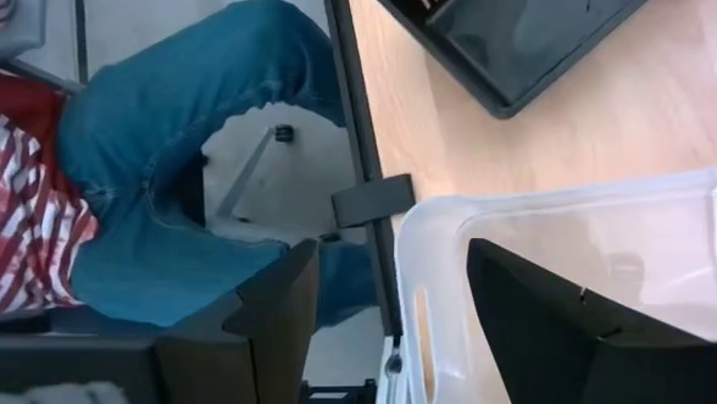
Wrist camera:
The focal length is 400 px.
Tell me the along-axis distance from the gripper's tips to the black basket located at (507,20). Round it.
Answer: 18 centimetres.
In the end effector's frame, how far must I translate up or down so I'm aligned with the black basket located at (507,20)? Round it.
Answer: 7 centimetres up.
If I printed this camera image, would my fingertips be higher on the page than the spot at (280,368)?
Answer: Yes.
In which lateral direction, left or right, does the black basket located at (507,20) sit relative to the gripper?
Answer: Right.
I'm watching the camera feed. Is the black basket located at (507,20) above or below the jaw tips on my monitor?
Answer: Above.
